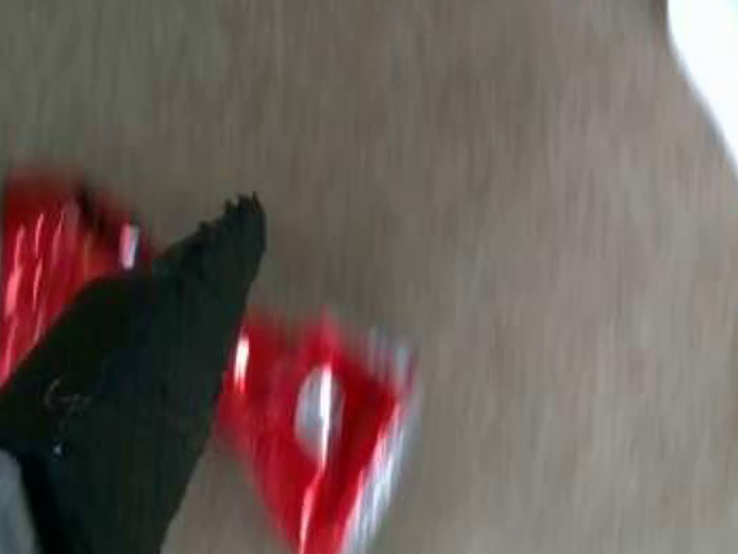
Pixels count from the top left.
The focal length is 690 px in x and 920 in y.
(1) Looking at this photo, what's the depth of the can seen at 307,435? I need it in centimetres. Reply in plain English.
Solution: Looks like 18.7 cm.
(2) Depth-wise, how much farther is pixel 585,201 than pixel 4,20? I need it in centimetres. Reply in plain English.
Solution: 6.9 cm, approximately.
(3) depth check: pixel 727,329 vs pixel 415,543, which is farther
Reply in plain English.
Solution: Probably pixel 727,329.
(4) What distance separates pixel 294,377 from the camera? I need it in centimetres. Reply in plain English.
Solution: Approximately 18.9 cm.
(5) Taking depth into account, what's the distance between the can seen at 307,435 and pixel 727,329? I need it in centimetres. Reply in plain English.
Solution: I'd say 22.2 cm.
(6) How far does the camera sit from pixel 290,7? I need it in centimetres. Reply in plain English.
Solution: Roughly 25.3 cm.
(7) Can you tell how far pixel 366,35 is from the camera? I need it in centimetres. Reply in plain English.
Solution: The depth is 26.3 cm.
